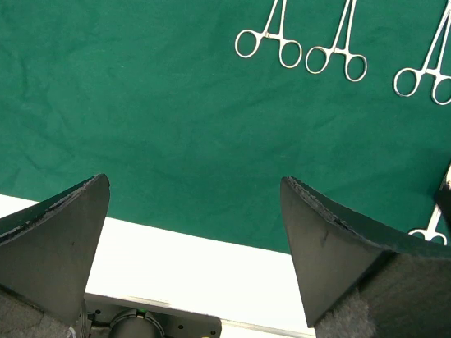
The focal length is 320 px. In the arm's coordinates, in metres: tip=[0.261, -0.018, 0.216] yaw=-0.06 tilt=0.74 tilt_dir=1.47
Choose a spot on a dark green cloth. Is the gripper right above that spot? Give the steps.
Dark green cloth: pixel (91, 59)
Where the gripper would land: (196, 133)
Error right in the picture ≈ -0.108 m
Error up in the picture ≈ 0.076 m
Picture right, in the arm's axes = (cos(yaw), sin(yaw)) = (cos(-0.06), sin(-0.06)) = (0.998, -0.060)
Picture up, in the arm's axes = (-sin(yaw), cos(yaw)) = (0.060, 0.998)
Move = error right * picture right + error up * picture up = -0.108 * (0.998, -0.060) + 0.076 * (0.060, 0.998) = (-0.103, 0.082) m
Goal = tip + move = (0.261, -0.018) + (-0.103, 0.082) = (0.158, 0.064) m
Distance to move = sqrt((-0.103)^2 + 0.082^2) = 0.132 m
Lined up (within 0.02 m)? 0.132 >= 0.02, so no
